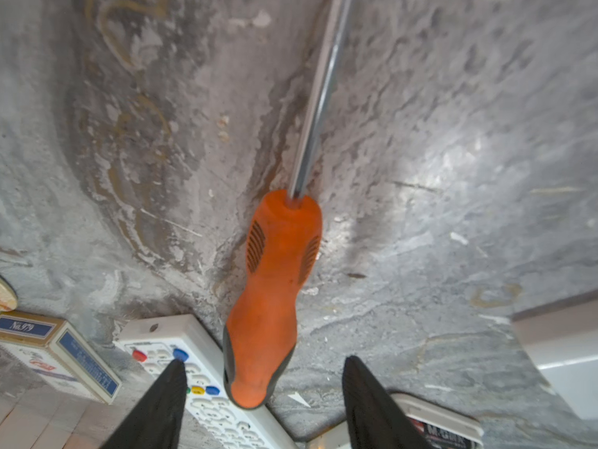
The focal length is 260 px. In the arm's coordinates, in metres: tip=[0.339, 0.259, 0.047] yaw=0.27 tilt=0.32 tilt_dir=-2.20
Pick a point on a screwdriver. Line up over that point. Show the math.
Screwdriver: at (270, 285)
Spot straight below the gripper: (261, 366)
Offset right in the image ≈ 0.000 m
Offset up in the image ≈ 0.034 m
Image right, in the arm's axes = (cos(yaw), sin(yaw)) = (cos(0.27), sin(0.27)) = (0.964, 0.267)
Image up, in the arm's axes = (-sin(yaw), cos(yaw)) = (-0.267, 0.964)
Move = offset right × image right + offset up × image up = 0.000 × (0.964, 0.267) + 0.034 × (-0.267, 0.964) = (-0.009, 0.033) m
New position = tip + move = (0.339, 0.259) + (-0.009, 0.033) = (0.330, 0.292) m
Length of the move = √((-0.009)² + 0.033²) = 0.034 m
Lined up already (within 0.02 m)? 0.034 ≥ 0.02, so no
